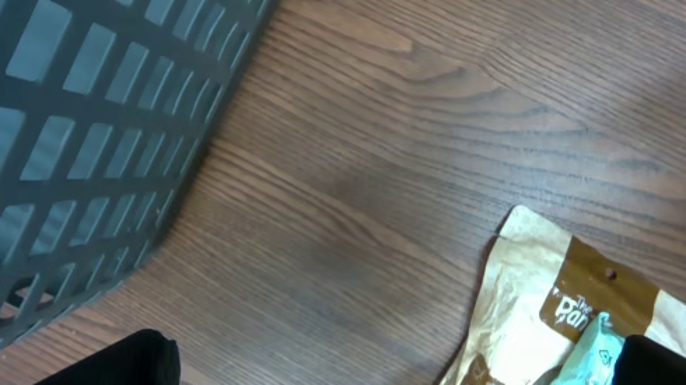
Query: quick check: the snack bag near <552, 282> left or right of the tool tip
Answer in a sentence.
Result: To line up with the snack bag near <552, 282>, the gripper must shift right.
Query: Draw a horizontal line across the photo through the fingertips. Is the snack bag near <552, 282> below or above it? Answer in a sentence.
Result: In the photo, the snack bag near <552, 282> is above the fingertips.
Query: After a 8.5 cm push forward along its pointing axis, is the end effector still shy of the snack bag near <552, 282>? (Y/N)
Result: Y
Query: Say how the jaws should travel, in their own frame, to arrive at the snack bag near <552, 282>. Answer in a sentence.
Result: You'd move 10.5 cm to the right, 10.3 cm down and 16.6 cm forward.
